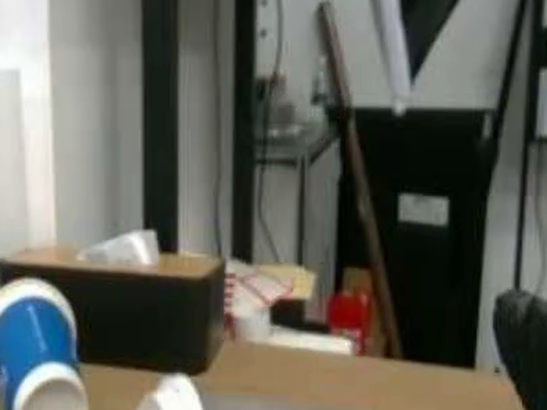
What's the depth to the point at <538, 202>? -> The estimated depth of the point at <538, 202> from the camera is 2.683 metres.
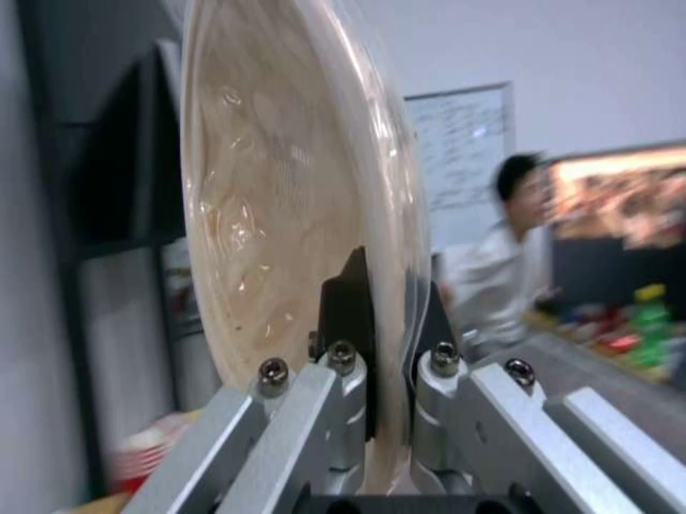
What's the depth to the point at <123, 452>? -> The estimated depth of the point at <123, 452> from the camera is 0.927 metres.
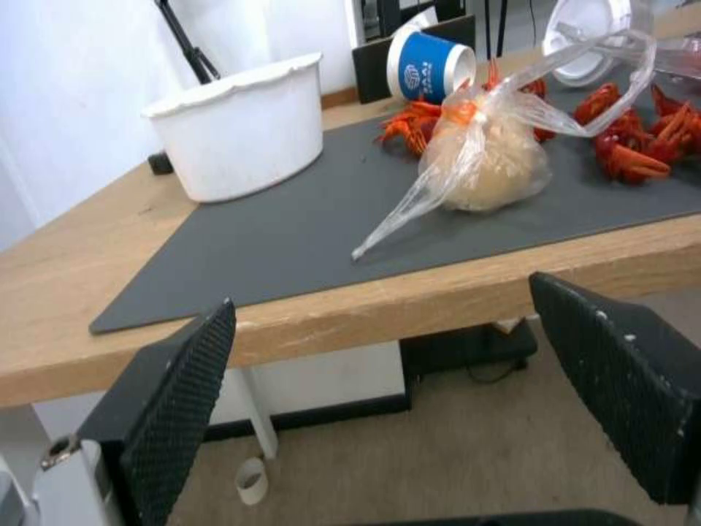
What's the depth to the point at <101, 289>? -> The estimated depth of the point at <101, 289> from the camera is 0.321 metres.
